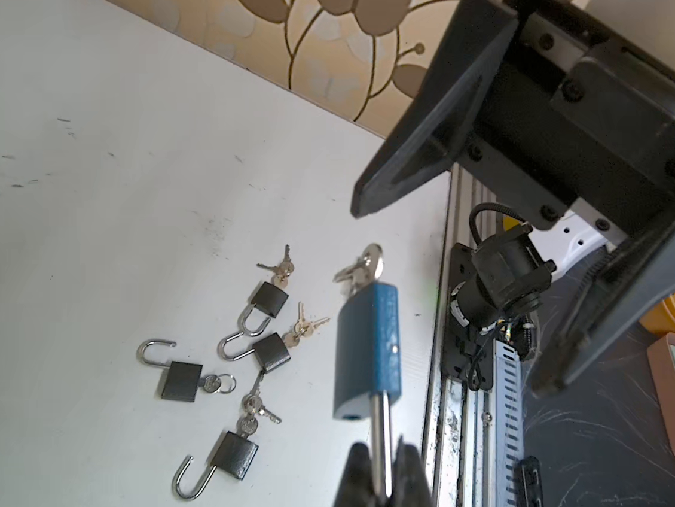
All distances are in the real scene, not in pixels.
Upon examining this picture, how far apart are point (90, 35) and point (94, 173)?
9.08 inches

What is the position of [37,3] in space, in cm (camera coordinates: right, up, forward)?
(-40.3, 32.0, 59.1)

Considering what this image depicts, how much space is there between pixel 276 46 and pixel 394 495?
722 millimetres

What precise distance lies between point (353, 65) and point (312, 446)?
1.798 ft

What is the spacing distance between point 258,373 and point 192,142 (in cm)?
30.1

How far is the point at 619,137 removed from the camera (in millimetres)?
121

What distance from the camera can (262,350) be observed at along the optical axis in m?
0.432

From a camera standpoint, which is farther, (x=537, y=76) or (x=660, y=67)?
(x=537, y=76)

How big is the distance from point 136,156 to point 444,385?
45.5 cm

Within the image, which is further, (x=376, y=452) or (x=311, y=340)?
(x=311, y=340)

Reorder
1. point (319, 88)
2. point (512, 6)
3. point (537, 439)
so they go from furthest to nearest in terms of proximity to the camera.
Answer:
point (319, 88), point (537, 439), point (512, 6)

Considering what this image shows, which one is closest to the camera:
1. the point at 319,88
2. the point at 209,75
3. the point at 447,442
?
the point at 447,442

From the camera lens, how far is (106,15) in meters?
0.619

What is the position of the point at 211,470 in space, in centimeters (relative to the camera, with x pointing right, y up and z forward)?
(-10.8, -17.8, 37.5)

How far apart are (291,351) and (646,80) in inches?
15.55

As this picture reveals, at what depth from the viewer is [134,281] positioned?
44.0 centimetres

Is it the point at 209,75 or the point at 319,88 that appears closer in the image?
the point at 209,75

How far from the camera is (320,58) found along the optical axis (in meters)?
0.680

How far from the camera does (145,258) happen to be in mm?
455

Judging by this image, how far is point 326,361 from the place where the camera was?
454 millimetres

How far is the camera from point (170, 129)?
1.801 ft

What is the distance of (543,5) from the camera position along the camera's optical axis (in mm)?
134

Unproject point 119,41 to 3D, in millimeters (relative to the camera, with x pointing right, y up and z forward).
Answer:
(-303, 282, 602)
